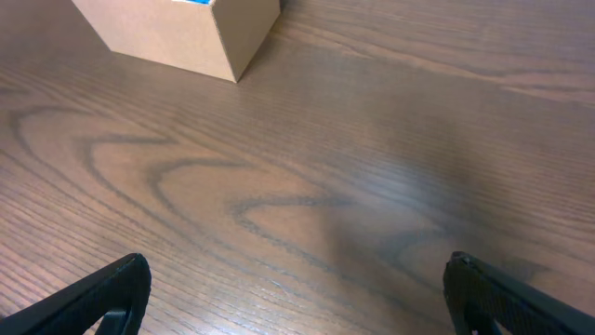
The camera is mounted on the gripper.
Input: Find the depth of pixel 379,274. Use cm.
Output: 24.6 cm.
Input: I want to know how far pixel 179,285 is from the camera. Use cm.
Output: 25.4 cm.
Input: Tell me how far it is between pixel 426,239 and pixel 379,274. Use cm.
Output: 5.1 cm.
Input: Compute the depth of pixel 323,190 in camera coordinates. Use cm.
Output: 28.4 cm.
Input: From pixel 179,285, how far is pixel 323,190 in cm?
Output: 15.0 cm.
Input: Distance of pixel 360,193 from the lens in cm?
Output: 28.0 cm.
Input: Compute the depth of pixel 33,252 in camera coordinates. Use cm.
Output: 27.6 cm.
